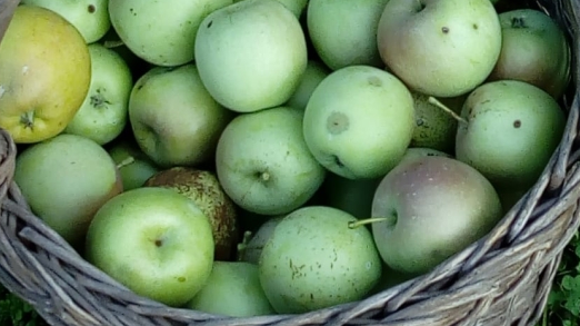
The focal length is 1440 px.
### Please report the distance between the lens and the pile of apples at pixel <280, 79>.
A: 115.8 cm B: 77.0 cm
B: 77.0 cm

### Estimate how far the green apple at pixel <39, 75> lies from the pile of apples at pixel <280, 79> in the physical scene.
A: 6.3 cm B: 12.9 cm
B: 12.9 cm

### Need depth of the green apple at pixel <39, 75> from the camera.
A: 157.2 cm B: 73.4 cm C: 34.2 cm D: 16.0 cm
B: 73.4 cm

